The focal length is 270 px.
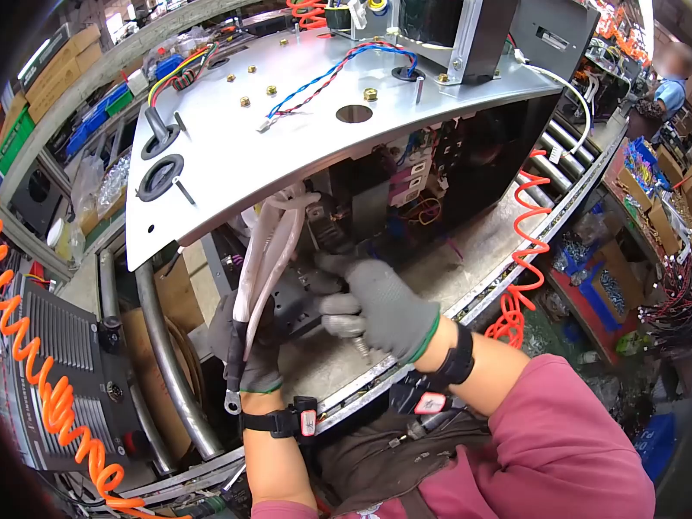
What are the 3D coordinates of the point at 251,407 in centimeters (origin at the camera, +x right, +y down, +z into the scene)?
(-11.9, 17.7, 27.1)

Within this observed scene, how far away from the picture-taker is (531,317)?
3.510ft

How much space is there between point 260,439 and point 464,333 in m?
0.265

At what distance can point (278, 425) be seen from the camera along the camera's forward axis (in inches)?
10.46

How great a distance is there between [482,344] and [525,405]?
0.276 feet

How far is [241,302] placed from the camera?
22.9 centimetres

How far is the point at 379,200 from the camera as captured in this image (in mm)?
282

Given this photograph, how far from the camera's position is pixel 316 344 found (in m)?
0.389

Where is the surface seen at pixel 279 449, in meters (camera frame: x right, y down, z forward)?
(-0.087, 0.227, 0.253)

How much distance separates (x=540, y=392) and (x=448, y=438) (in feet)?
1.050

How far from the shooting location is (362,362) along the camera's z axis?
37.1cm

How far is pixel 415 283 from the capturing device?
16.58 inches

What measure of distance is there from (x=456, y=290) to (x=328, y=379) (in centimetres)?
24.7

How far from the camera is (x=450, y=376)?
0.712ft

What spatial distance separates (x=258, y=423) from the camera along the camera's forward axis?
265mm

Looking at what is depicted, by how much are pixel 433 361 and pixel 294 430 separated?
204mm

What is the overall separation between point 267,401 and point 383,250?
0.297 meters

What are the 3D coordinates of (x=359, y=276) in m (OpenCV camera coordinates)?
(0.011, 0.015, 0.232)
